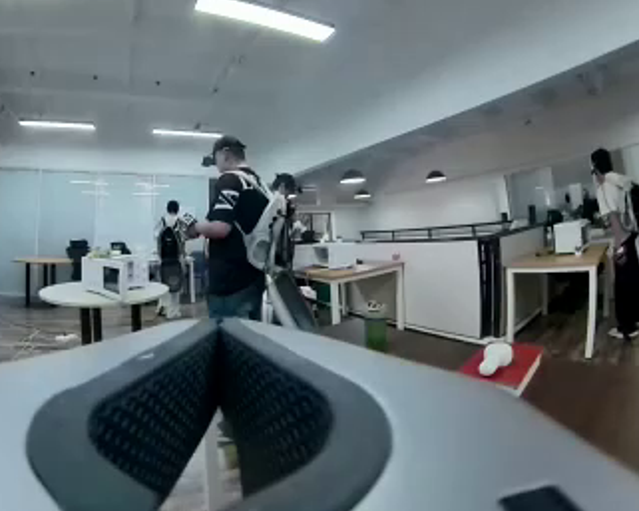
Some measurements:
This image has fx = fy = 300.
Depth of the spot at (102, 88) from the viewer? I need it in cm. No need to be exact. Roughly 377 centimeters.
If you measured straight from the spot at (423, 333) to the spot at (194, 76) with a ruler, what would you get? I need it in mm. About 4960 millimeters.
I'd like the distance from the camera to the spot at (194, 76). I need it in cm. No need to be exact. Roughly 409 centimeters.
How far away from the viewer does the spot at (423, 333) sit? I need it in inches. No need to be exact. The camera is 136 inches from the spot at (423, 333).
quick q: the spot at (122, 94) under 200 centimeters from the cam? no
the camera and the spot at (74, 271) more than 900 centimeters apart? no
